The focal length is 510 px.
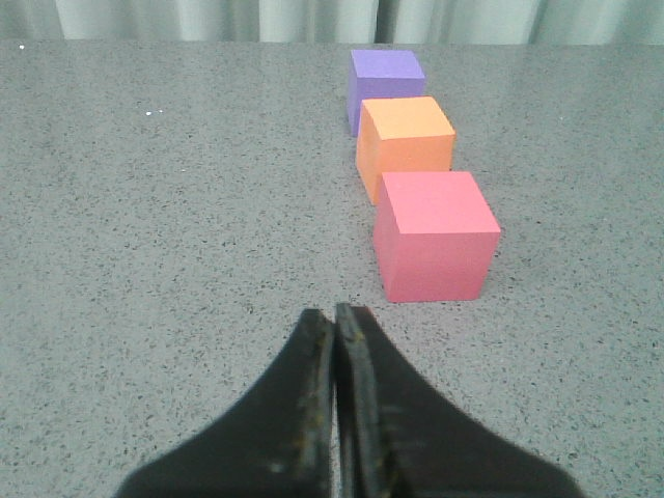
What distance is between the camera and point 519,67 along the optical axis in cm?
62.0

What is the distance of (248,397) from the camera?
80 mm

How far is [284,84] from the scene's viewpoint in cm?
55.6

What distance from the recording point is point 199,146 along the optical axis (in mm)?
454

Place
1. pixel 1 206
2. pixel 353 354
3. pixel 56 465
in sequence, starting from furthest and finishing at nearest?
1. pixel 1 206
2. pixel 56 465
3. pixel 353 354

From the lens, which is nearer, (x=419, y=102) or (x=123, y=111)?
(x=419, y=102)

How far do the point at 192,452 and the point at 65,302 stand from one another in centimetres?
29.1

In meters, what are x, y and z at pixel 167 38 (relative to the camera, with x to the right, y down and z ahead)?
(-0.209, -0.237, 0.649)

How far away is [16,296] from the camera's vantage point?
314 mm

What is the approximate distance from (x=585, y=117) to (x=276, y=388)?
541 mm

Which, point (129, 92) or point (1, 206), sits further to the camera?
point (129, 92)

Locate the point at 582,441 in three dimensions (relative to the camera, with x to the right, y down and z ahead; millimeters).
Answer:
(128, 111, 264)

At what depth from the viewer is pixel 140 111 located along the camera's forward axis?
19.45 inches

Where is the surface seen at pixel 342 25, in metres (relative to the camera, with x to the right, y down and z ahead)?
(0.013, -0.258, 0.657)

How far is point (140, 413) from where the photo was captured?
261 mm

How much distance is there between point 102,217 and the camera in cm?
37.4

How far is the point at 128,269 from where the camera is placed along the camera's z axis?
336 millimetres

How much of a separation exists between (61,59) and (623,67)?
663mm

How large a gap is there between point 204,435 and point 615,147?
51.7cm

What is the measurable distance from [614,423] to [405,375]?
244mm

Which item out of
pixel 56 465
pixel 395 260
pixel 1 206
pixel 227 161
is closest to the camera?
pixel 56 465

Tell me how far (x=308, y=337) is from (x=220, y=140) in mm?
386

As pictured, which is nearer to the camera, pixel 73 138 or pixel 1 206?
pixel 1 206
